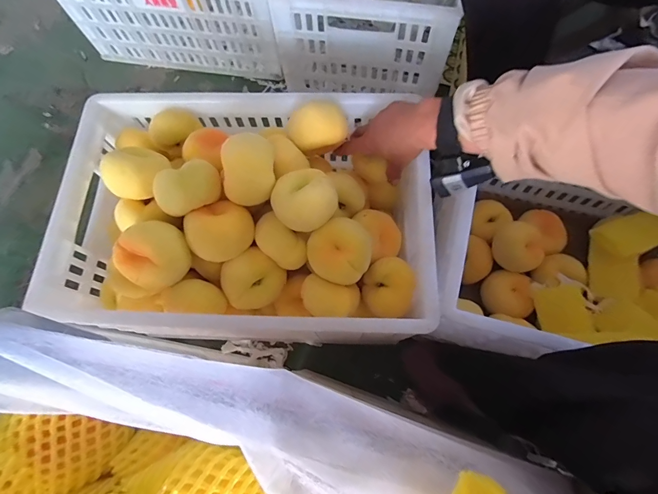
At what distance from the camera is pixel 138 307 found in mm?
476

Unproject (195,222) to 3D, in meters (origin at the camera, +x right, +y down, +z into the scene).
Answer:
(-0.160, -0.029, 0.429)

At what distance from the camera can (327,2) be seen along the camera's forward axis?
0.552 m

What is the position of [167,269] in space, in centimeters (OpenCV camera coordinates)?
(-18.7, 2.6, 41.5)

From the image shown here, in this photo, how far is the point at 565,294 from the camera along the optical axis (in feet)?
1.866

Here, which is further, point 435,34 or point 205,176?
point 435,34

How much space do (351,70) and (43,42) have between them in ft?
2.488

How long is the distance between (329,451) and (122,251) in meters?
0.326

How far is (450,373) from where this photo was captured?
48.8 centimetres

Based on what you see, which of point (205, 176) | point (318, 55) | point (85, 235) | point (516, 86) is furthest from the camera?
point (318, 55)

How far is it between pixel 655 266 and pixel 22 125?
1252mm

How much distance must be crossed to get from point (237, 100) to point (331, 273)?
27.6 centimetres

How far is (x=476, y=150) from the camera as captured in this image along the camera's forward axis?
0.362 meters

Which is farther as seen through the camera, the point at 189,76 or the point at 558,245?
the point at 189,76

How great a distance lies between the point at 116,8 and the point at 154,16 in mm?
72

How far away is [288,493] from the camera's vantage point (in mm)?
227

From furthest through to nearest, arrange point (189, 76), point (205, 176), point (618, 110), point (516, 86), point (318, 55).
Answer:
point (189, 76) → point (318, 55) → point (205, 176) → point (516, 86) → point (618, 110)

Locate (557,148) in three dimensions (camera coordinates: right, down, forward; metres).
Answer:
(0.184, -0.080, 0.288)

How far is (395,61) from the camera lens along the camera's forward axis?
2.098 feet

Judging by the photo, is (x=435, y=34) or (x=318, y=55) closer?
(x=435, y=34)

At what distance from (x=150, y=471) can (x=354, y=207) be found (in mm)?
354

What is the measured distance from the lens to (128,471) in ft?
0.836

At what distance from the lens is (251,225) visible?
45.1 cm
